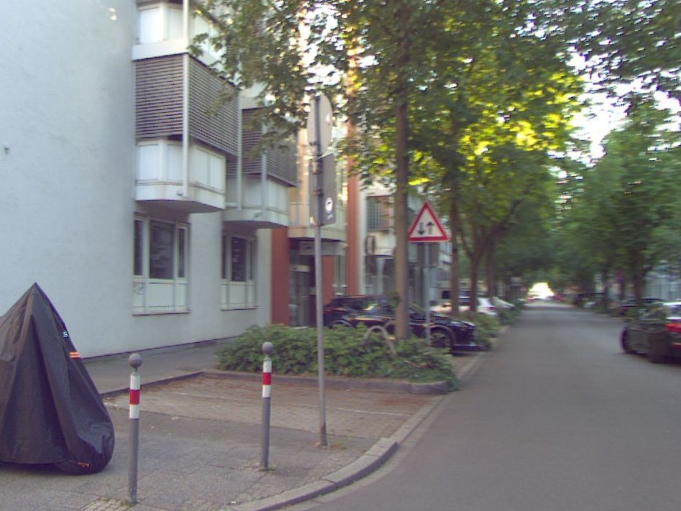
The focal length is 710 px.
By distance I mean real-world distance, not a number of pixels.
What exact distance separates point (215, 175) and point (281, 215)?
4751 millimetres

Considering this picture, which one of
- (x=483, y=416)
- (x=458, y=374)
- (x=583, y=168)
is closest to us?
(x=483, y=416)

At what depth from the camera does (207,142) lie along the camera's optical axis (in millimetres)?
15925

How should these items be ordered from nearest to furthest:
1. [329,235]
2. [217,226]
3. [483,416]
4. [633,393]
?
[483,416] → [633,393] → [217,226] → [329,235]

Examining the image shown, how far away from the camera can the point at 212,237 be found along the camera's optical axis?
61.8ft

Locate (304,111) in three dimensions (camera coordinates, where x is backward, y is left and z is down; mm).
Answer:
(-7273, 378, -1401)

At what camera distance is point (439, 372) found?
491 inches

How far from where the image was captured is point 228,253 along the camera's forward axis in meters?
23.0

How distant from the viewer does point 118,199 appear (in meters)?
14.3

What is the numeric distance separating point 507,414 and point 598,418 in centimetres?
103

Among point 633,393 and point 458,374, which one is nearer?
point 633,393

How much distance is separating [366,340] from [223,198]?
6028 mm

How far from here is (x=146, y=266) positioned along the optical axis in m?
18.5

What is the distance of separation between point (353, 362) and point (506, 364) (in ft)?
15.6

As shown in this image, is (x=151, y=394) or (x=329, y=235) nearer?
(x=151, y=394)

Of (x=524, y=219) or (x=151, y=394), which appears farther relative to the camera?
(x=524, y=219)

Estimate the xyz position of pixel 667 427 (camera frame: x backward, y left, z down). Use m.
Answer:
(-8.66, -3.60, 1.87)

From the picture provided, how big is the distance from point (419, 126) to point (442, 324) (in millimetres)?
7407

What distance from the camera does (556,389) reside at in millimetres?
11926

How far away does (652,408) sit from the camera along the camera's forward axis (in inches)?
401

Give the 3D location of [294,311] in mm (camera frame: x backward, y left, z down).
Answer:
(-29942, 1972, 2290)

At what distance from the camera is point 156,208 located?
15.9 m

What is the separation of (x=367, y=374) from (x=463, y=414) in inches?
119
